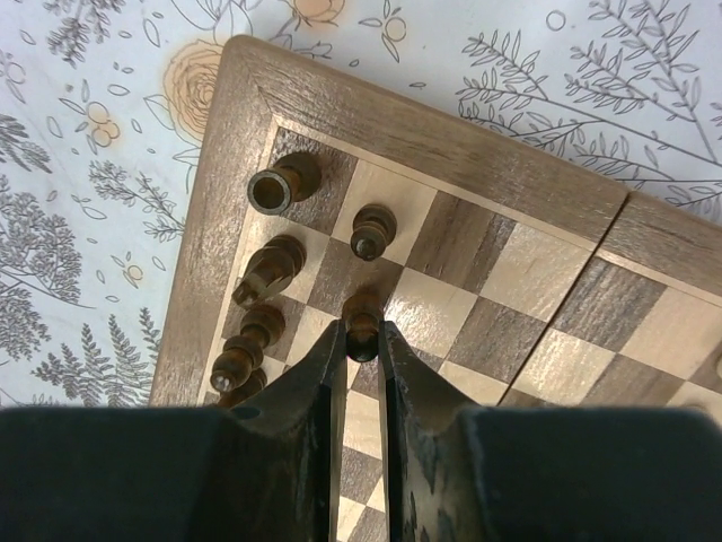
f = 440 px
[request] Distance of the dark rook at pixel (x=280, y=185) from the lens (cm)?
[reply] 12.9 centimeters.
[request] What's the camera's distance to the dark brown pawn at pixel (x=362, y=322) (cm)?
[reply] 14.8 centimeters.
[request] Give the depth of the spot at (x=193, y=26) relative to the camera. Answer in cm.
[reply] 16.7 centimeters.
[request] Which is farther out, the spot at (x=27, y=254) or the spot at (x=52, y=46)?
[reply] The spot at (x=27, y=254).
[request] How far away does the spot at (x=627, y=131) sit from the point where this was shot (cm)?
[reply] 16.2 centimeters.
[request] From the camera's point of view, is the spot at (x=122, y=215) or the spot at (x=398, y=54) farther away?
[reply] The spot at (x=122, y=215).
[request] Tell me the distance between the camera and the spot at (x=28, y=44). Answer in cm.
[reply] 17.7 centimeters.
